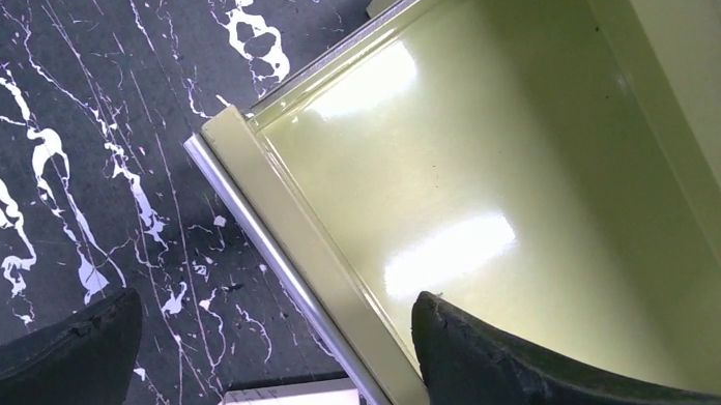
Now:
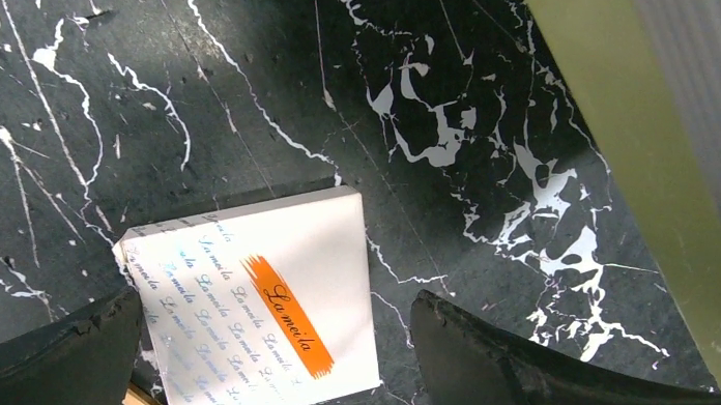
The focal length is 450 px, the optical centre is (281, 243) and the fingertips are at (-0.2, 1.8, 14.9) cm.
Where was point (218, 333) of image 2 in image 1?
out of view
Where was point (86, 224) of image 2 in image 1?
[210, 386]
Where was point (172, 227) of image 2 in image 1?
[251, 396]
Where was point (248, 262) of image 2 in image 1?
out of view
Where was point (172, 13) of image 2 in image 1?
[270, 287]
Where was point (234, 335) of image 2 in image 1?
out of view
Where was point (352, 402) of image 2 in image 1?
out of view
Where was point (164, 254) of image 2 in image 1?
out of view
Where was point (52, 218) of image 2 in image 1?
[193, 381]
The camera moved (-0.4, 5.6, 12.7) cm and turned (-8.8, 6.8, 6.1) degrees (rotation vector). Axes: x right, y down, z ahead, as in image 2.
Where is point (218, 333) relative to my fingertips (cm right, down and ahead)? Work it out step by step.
Match in image 1: out of view, so can't triangulate
Depth ≈ 15.2 cm
Right of the camera = (x - centre x) · depth / focal length = (218 - 281) · 15.2 / 450 = -2.1 cm
Down from the camera = (y - centre y) · depth / focal length = (333 - 243) · 15.2 / 450 = 3.0 cm
From the fingertips = (right, down, depth) - fingertips = (-2.1, 3.0, 15.2) - (-0.2, 1.8, 14.9) = (-1.9, 1.2, 0.3) cm
Between the fingers? maybe
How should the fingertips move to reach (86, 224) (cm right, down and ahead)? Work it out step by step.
Match in image 1: (210, 386)
Lens distortion: small
Corrected for the turn = (210, 386) rotated by (8.8, -6.8, -6.1) degrees = (170, 325)
Disparity in y = 325 - 224 = 101 px
Pixels from centre = 325 - 243 = 82 px
Depth = (focal length · move down - pixels from centre · move ahead) / disparity = (450 · 5.6 - 82 · 12.7) / 101 = (2520 - 1041.4) / 101 = 1478.6 / 101 = 14.6 cm
Right of the camera = (x - centre x) · depth / focal length = (86 - 281) · 14.6 / 450 = -6.3 cm
Down from the camera = (y - centre y) · depth / focal length = (224 - 243) · 14.6 / 450 = -0.6 cm
From the fingertips = (right, down, depth) - fingertips = (-6.3, -0.6, 14.6) - (-0.2, 1.8, 14.9) = (-6.1, -2.4, -0.3) cm
Between the fingers? no
